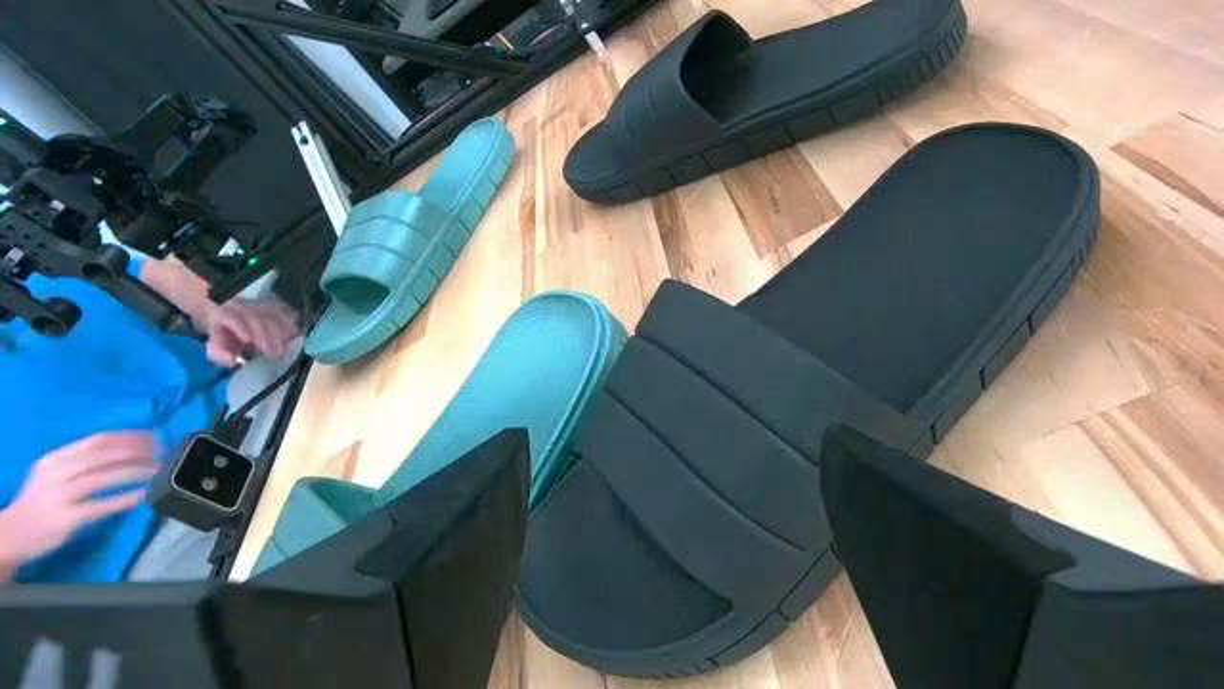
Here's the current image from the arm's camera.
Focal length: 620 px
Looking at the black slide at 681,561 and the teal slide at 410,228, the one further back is the teal slide.
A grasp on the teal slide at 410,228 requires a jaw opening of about 0.087m.
